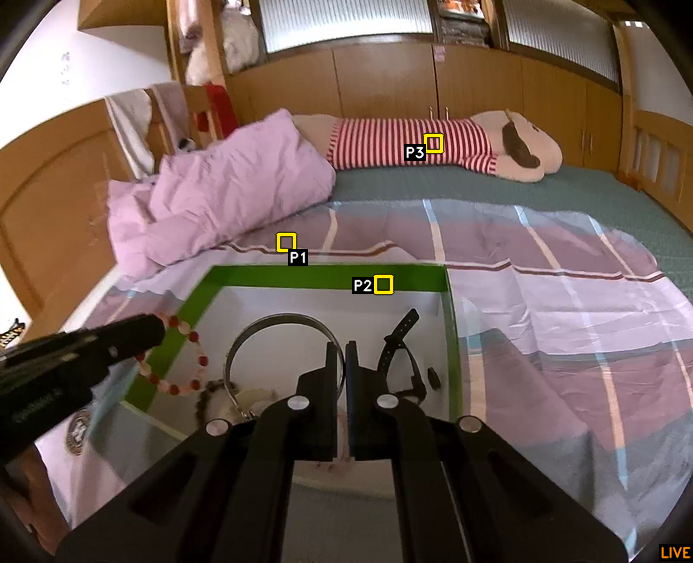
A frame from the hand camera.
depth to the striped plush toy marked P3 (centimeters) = 71.7
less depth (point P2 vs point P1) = point P2
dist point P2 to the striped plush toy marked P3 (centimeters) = 66.6
